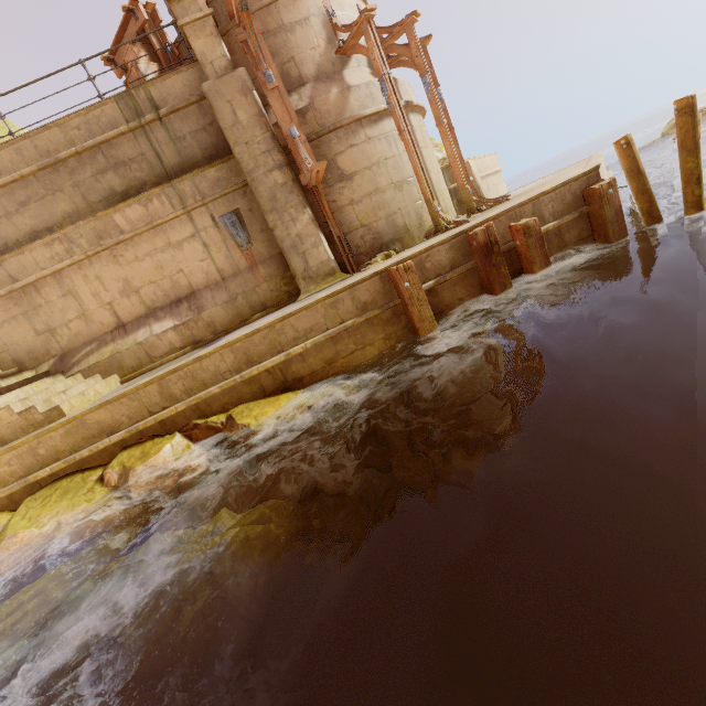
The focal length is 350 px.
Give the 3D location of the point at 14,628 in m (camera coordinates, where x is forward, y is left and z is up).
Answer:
(4.21, 4.03, -3.28)

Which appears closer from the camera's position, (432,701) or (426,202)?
(432,701)

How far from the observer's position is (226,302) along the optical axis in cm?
884

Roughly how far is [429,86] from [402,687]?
11.4 metres

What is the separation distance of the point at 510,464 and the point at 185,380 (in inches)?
225

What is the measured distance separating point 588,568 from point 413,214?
850 centimetres

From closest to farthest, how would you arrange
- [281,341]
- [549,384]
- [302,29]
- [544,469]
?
[544,469], [549,384], [281,341], [302,29]

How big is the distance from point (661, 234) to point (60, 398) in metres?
12.8

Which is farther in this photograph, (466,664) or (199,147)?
(199,147)

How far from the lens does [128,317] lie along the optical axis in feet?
29.3

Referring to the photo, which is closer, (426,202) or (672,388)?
(672,388)

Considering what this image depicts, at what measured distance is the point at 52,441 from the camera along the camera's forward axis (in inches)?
259

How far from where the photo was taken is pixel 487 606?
287 cm

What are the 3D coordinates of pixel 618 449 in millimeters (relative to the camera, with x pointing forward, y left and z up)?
(3705, -2785, -1013)

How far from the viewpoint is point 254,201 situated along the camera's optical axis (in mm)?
8852

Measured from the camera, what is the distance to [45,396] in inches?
289

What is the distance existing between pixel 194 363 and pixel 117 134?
5993mm

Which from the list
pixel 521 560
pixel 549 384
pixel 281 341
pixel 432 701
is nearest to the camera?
pixel 432 701

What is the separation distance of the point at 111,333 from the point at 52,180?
373 cm

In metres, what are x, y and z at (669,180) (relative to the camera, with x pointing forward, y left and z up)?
(15.12, -13.53, 7.39)

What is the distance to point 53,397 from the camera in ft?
23.1

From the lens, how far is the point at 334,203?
8898mm

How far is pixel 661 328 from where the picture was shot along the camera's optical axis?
212 inches
